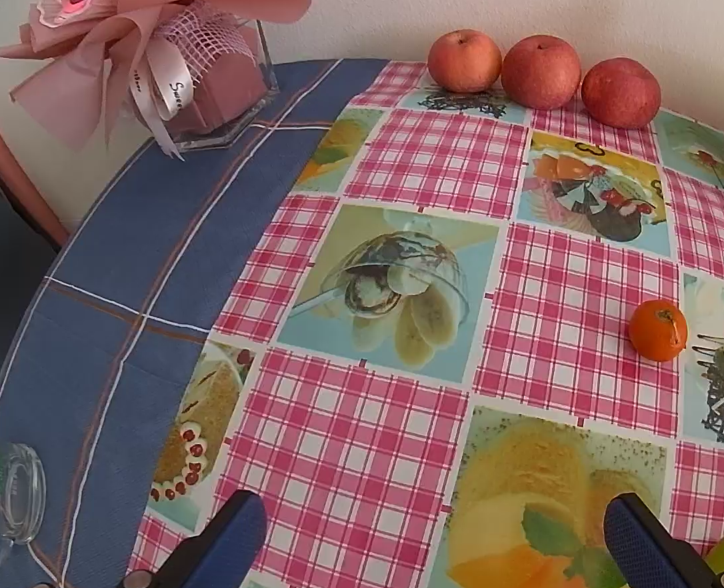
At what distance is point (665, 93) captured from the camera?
323 mm

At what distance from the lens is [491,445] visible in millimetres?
186

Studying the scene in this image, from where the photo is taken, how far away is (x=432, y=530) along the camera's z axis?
169 mm

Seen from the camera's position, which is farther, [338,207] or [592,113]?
[592,113]

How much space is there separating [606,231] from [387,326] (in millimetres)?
163

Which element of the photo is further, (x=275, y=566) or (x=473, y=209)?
(x=473, y=209)

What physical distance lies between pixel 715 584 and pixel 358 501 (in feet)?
0.548

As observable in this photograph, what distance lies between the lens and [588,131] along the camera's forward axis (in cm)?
31.5

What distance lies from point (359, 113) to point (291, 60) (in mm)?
220

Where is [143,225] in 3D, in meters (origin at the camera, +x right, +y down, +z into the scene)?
(-0.210, -0.073, 0.351)

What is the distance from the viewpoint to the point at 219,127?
389mm

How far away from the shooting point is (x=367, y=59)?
45.0cm

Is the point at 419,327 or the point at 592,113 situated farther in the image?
the point at 592,113

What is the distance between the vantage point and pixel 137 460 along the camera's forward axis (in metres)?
0.221

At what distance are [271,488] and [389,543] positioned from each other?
69 millimetres

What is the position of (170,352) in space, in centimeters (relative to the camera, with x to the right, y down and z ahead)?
(-13.4, 3.4, 26.0)

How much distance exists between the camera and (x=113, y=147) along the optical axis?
428mm
